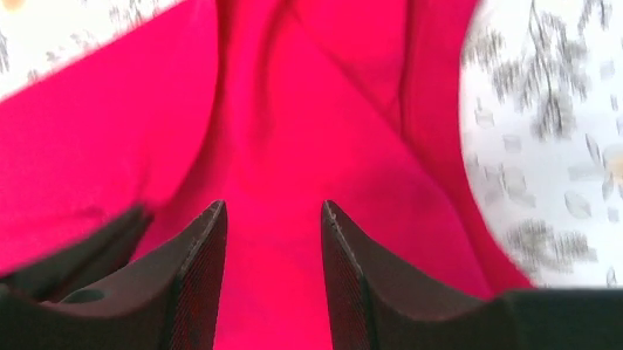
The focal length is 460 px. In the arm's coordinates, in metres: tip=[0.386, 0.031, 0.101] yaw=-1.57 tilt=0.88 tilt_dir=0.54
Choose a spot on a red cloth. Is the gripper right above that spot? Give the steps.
Red cloth: pixel (288, 101)
Spot straight below the gripper: (364, 171)
Offset right in the picture: about -0.039 m
Offset up in the picture: about 0.033 m
Picture right, in the arm's axes = (cos(yaw), sin(yaw)) = (cos(-1.57), sin(-1.57)) = (0.001, -1.000)
Picture up, in the arm's axes = (-sin(yaw), cos(yaw)) = (1.000, 0.001)
Move = offset right * picture right + offset up * picture up = -0.039 * (0.001, -1.000) + 0.033 * (1.000, 0.001) = (0.033, 0.039) m
Target = tip + move = (0.386, 0.031) + (0.033, 0.039) = (0.419, 0.070) m
Length of the move = sqrt(0.033^2 + 0.039^2) = 0.051 m
Lined up (within 0.02 m)? 0.051 >= 0.02, so no
